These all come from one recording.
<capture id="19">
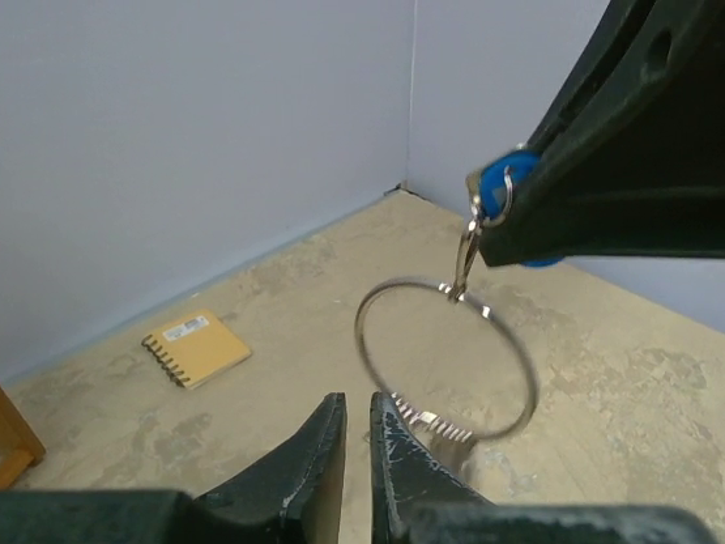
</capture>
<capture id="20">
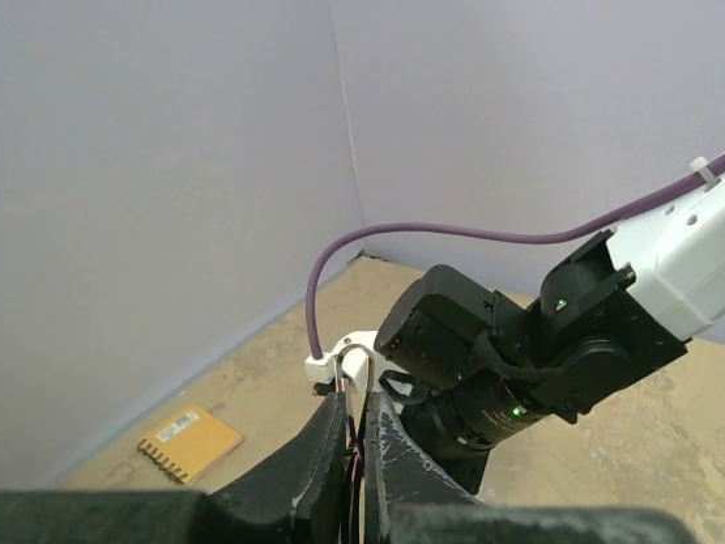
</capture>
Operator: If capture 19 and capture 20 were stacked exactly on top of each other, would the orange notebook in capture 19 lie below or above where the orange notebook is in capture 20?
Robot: Above.
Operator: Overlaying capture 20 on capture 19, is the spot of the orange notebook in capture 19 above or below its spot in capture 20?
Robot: Above.
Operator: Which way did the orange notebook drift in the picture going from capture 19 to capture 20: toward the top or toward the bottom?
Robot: Toward the bottom.
